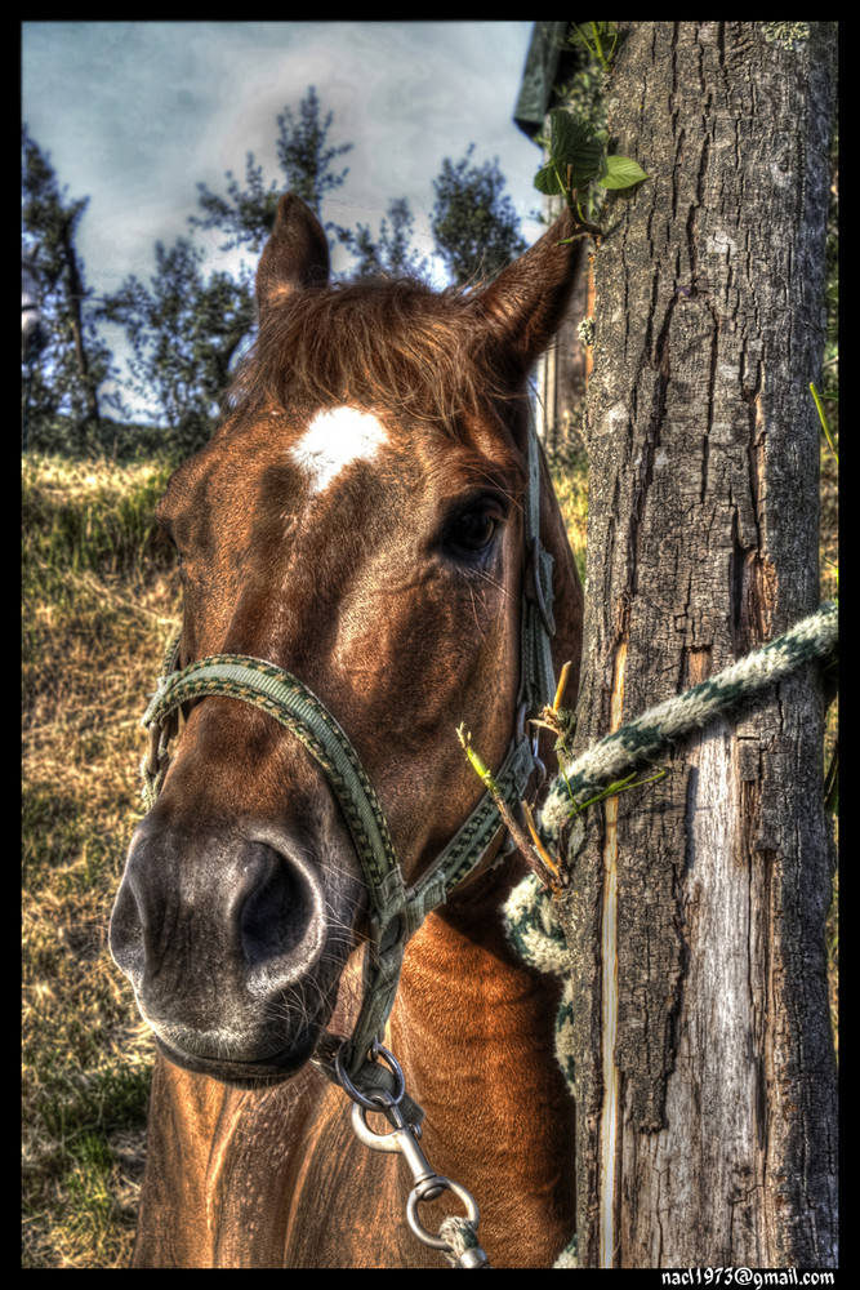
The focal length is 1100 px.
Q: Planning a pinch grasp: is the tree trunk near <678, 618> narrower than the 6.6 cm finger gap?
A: No
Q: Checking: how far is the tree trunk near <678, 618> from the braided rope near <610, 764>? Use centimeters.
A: 9.5 cm
